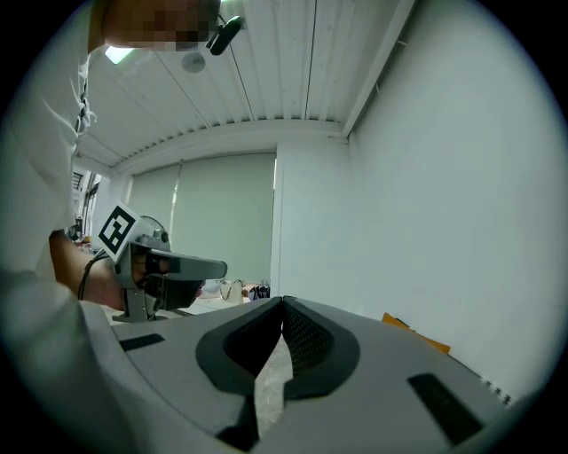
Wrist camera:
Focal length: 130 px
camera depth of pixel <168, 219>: 177 cm
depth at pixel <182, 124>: 147 cm
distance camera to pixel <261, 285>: 153 cm
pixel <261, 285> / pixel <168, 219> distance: 184 cm
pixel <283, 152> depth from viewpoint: 170 cm
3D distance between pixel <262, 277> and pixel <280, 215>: 81 cm
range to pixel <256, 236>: 170 cm
